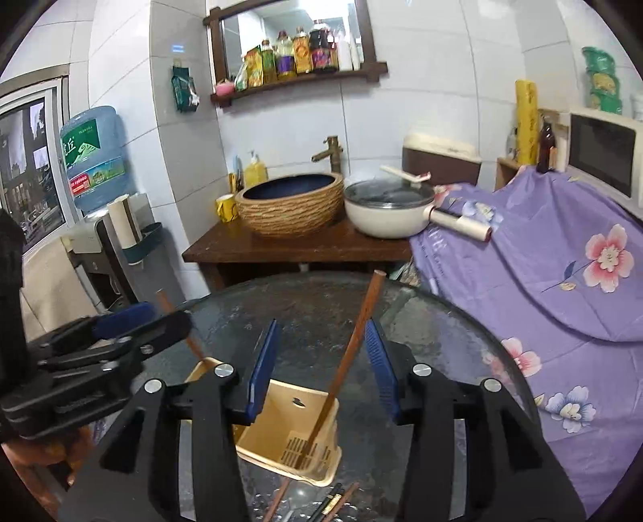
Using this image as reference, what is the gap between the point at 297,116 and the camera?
3.096ft

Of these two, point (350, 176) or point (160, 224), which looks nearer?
point (160, 224)

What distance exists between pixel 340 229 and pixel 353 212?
0.119 meters

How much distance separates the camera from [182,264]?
37.58 inches

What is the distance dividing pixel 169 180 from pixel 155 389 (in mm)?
922

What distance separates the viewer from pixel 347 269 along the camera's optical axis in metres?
0.771

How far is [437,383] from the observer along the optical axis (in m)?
0.068

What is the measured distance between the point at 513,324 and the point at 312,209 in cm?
64.7

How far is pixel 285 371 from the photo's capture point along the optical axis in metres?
0.379

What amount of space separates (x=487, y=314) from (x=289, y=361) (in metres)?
0.484

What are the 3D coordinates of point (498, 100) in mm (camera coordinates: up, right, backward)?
(706, 784, -706)

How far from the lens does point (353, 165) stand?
1.023 m

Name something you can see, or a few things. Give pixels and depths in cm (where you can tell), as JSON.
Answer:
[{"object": "holder", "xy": [281, 426], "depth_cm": 23.1}, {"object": "water dispenser", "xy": [97, 161]}]

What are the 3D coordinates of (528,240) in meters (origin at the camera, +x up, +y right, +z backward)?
(0.054, 0.583, -0.513)

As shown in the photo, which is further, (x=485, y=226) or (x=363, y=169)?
(x=363, y=169)

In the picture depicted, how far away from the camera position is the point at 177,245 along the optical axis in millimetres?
902

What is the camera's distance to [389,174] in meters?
1.007

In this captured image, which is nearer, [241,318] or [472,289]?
[241,318]
